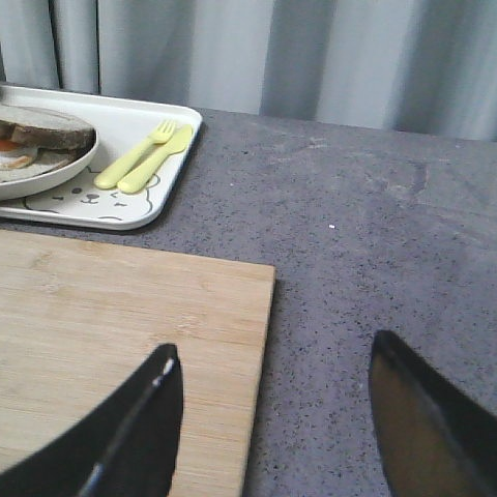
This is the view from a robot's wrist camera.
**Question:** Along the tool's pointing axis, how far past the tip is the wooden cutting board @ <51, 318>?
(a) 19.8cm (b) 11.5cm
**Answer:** (a)

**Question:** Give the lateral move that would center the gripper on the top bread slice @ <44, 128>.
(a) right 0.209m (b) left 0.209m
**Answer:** (b)

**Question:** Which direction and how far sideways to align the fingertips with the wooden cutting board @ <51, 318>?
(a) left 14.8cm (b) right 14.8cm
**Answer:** (a)

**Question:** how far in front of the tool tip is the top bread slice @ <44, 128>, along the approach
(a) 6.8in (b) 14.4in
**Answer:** (b)

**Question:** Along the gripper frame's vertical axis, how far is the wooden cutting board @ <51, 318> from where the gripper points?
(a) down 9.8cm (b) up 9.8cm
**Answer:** (a)

